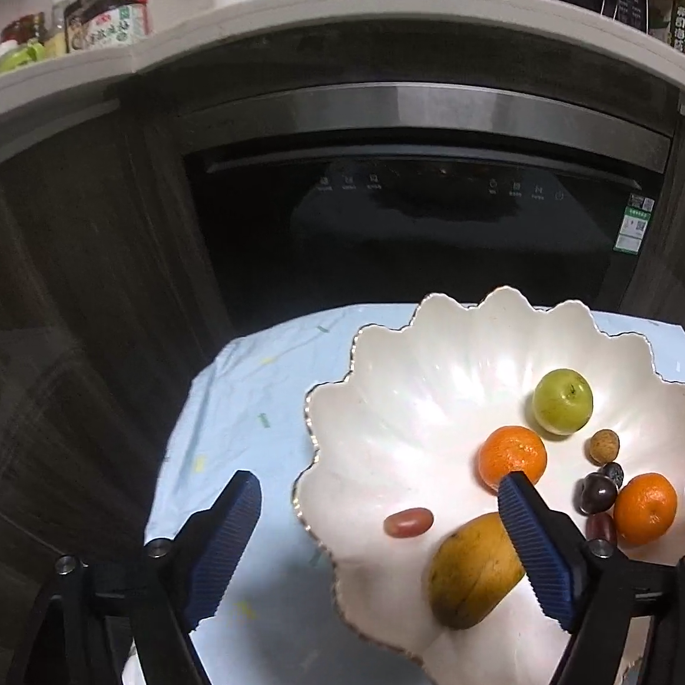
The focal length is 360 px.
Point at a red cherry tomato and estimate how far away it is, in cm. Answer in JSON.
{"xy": [409, 522], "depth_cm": 20.3}
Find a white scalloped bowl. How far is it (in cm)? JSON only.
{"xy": [383, 403], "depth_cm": 24.5}
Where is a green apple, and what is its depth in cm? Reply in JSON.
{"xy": [562, 400], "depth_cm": 22.6}
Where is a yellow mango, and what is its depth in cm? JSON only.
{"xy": [469, 579], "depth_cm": 16.0}
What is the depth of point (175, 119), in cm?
28.4
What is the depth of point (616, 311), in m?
0.458
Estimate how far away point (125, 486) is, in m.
0.326
